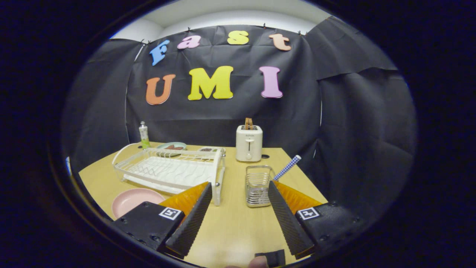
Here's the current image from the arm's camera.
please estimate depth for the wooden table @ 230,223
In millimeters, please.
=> approximately 195 mm
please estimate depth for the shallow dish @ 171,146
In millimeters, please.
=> approximately 684 mm
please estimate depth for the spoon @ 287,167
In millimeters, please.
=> approximately 223 mm
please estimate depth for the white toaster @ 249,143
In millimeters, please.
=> approximately 504 mm
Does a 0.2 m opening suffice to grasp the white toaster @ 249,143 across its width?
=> yes
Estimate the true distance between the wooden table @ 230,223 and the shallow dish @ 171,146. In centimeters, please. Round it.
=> approximately 67 cm
